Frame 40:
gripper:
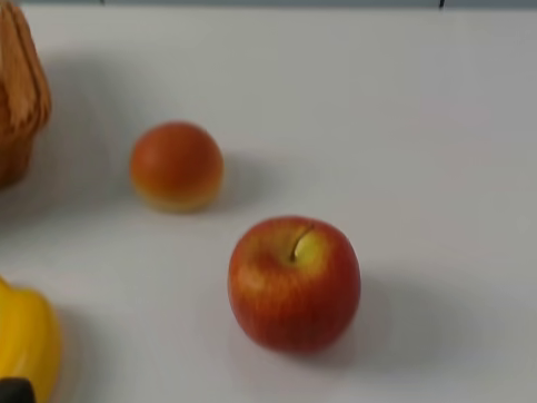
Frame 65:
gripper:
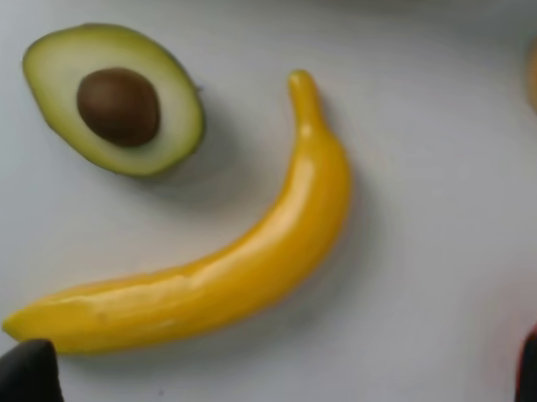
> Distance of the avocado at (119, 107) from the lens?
0.244 m
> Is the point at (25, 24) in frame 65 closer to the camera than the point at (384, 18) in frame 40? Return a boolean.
true
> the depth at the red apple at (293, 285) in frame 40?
0.363 m
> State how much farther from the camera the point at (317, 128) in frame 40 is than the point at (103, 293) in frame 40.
0.106 m
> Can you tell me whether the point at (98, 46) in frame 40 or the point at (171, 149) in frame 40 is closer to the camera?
the point at (171, 149) in frame 40
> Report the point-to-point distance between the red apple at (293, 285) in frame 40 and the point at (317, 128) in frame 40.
0.214 m
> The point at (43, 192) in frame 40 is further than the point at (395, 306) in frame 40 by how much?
0.073 m
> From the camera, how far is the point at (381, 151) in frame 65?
0.312 m
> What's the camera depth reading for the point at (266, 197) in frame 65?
0.307 m
